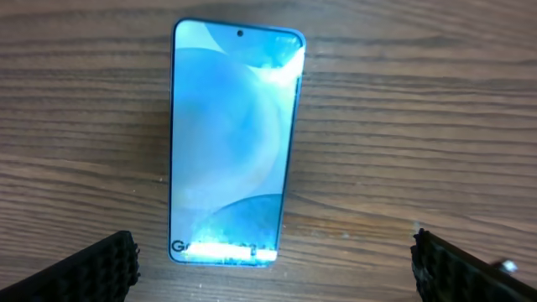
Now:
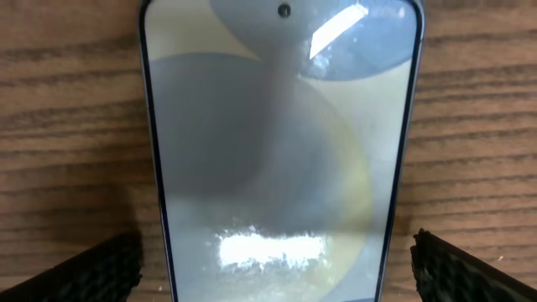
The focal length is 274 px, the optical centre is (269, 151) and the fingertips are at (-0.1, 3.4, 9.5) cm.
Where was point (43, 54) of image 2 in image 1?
[121, 40]
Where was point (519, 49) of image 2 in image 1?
[358, 65]
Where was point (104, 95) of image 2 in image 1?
[148, 63]
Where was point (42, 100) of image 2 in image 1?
[117, 63]
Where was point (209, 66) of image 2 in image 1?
[203, 55]
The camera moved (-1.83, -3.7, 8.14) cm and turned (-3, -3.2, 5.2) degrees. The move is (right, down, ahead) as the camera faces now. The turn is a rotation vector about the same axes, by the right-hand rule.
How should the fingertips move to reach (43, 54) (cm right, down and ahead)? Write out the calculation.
Same point in image 1: (121, 40)
Lens distortion: small
Corrected for the turn = (121, 40) rotated by (3, 3.2, -5.2) degrees = (127, 40)
Disparity in x = 127 − 43 = 84 px
Pixels from centre = 127 − 269 = -142 px
Depth = (focal length × move right − pixels from centre × move ahead) ÷ disparity = (274 × (-1.83) − (-142) × 8.14) ÷ 84 = (-501.42 − (-1155.88)) ÷ 84 = 654.46 ÷ 84 = 7.8 cm
Right of the camera = (x − centre x) × depth ÷ focal length = (43 − 269) × 7.8 ÷ 274 = -6.4 cm
Down from the camera = (y − centre y) × depth ÷ focal length = (54 − 151) × 7.8 ÷ 274 = -2.8 cm
From the fingertips = (right, down, depth) − fingertips = (-6.4, -2.8, 7.8) − (-0.1, 3.4, 9.5) = (-6.3, -6.2, -1.7) cm
If I closed now, would that point be between the fingertips? no
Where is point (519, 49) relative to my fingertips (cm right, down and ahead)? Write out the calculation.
Same point in image 1: (358, 65)
Lens distortion: small
Corrected for the turn = (358, 65) rotated by (3, 3.2, -5.2) degrees = (368, 38)
Disparity in x = 368 − 519 = -151 px
Pixels from centre = 368 − 269 = 99 px
Depth = (focal length × move right − pixels from centre × move ahead) ÷ disparity = (274 × (-1.83) − 99 × 8.14) ÷ (-151) = (-501.42 − 805.86) ÷ (-151) = -1307.28 ÷ (-151) = 8.7 cm
Right of the camera = (x − centre x) × depth ÷ focal length = (519 − 269) × 8.7 ÷ 274 = 7.9 cm
Down from the camera = (y − centre y) × depth ÷ focal length = (49 − 151) × 8.7 ÷ 274 = -3.2 cm
From the fingertips = (right, down, depth) − fingertips = (7.9, -3.2, 8.7) − (-0.1, 3.4, 9.5) = (8.0, -6.6, -0.8) cm
If I closed now, would that point be between the fingertips? no
